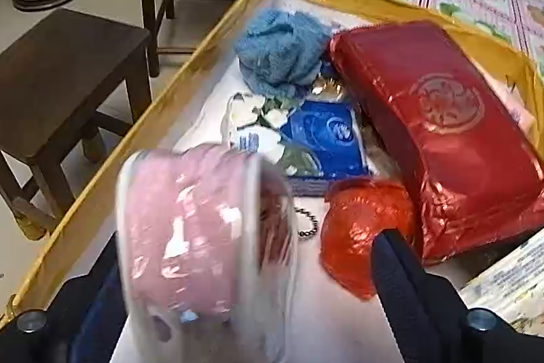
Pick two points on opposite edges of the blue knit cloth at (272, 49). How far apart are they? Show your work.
Physical size ≈ 5.2 cm
Edges: (241, 33), (320, 73)
Size in the image = √((320 − 241)² + (73 − 33)²) = 89 px
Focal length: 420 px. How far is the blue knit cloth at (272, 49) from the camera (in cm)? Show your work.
Depth = focal length × physical size ÷ size in the image = 420 × 5.2 ÷ 89 = 24.5 cm
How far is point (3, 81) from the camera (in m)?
0.674
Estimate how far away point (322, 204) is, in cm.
20.0
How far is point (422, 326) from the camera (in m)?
0.077
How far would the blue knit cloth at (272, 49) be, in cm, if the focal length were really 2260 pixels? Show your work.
Depth = focal length × physical size ÷ size in the image = 2260 × 5.2 ÷ 89 = 132.0 cm
